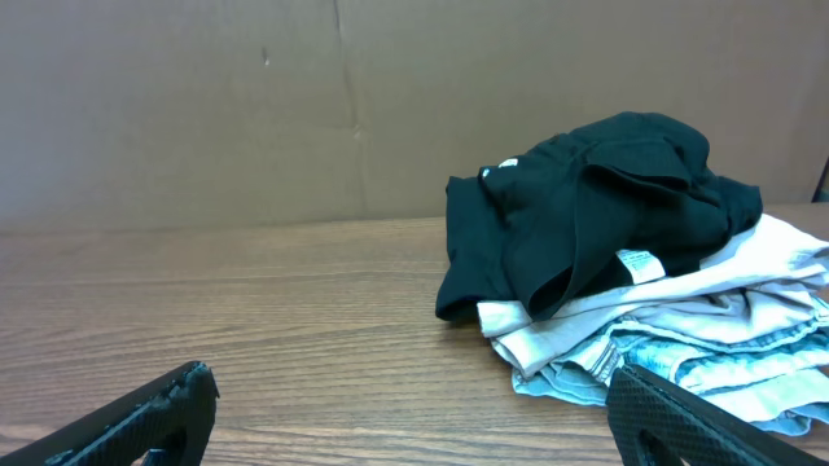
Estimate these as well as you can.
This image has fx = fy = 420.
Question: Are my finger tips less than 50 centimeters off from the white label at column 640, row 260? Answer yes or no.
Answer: Yes.

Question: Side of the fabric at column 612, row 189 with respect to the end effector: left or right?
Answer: Right, that's it.

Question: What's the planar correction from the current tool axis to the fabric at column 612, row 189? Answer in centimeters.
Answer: Shift 14.1 centimeters right and 2.5 centimeters down.

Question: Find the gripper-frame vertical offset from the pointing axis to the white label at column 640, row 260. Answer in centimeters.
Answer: It's 8.0 centimeters down in the gripper's frame.

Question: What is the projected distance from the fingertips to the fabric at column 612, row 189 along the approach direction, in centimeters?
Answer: Close to 21.1 centimeters.

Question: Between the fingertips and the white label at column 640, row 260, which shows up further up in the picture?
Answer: The white label at column 640, row 260 is further up in the picture.

